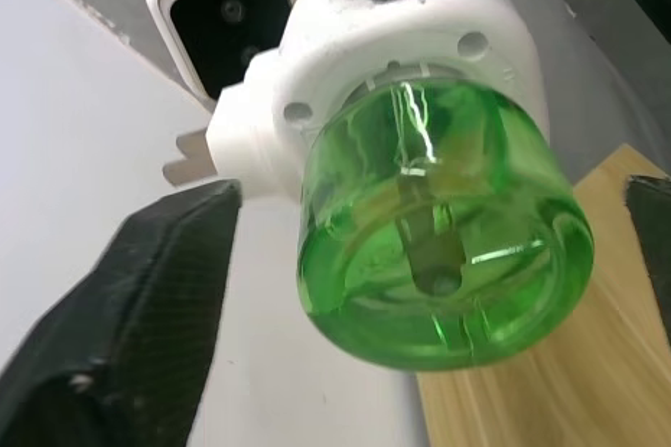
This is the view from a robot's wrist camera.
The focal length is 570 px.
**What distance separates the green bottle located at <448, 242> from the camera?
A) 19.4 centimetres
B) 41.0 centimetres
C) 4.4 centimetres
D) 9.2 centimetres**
D)

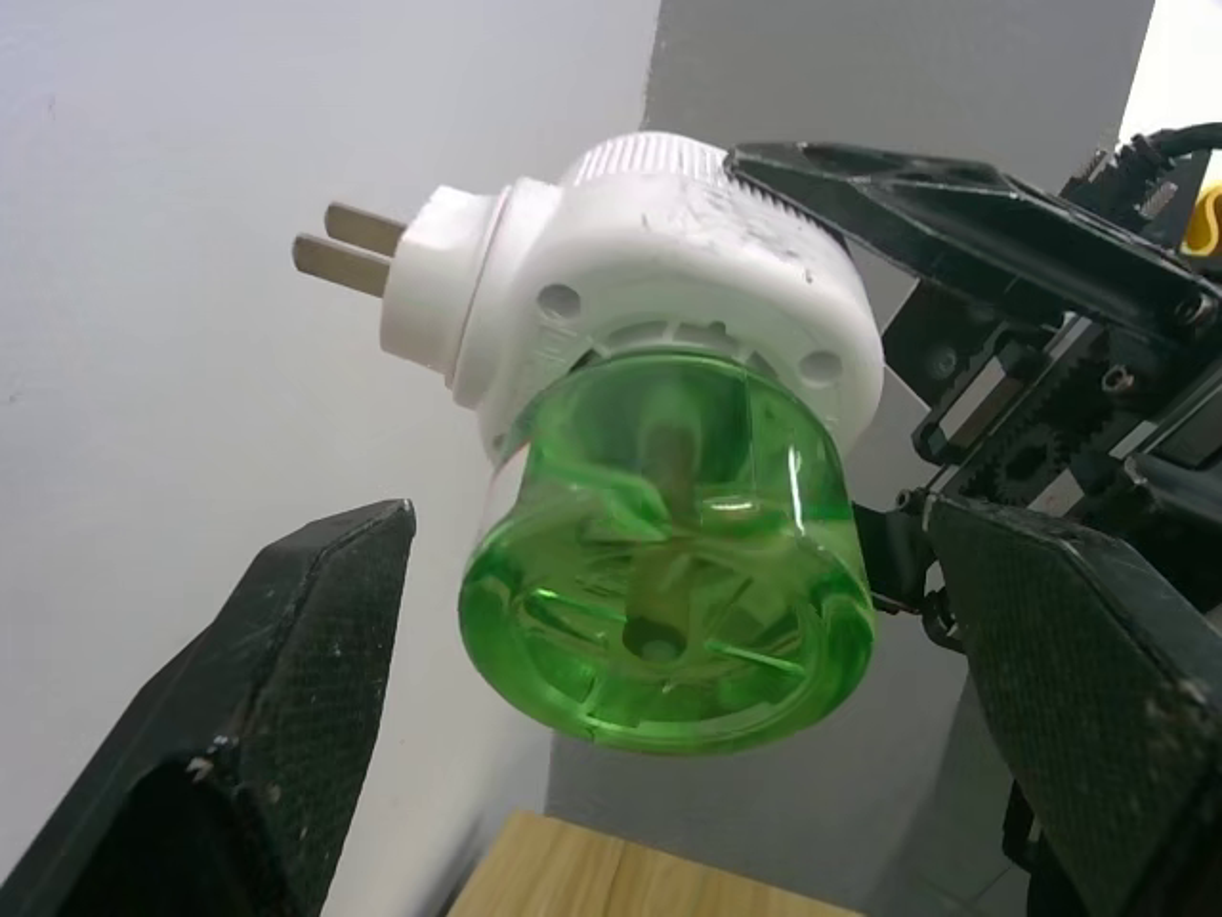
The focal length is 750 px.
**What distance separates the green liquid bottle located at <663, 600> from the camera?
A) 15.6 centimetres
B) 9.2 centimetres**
B)

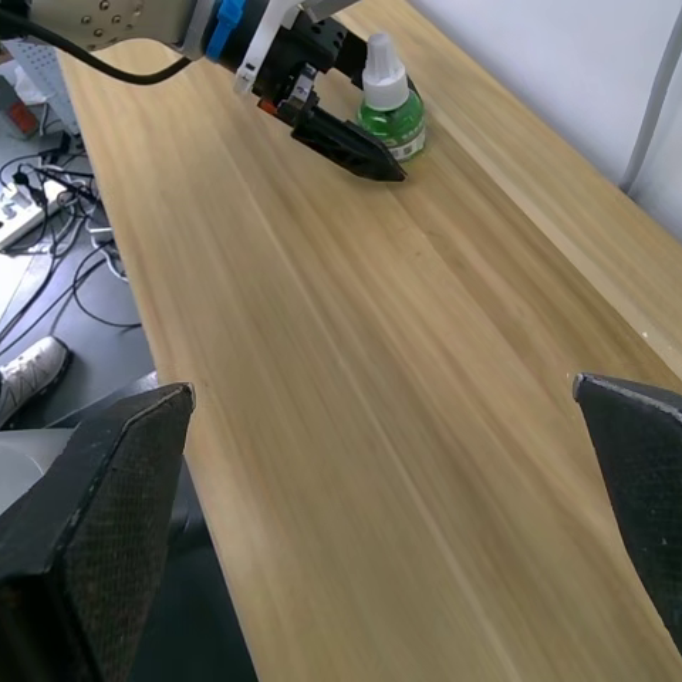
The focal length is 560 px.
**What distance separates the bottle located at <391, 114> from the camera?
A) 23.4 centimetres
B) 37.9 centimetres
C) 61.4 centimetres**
B)

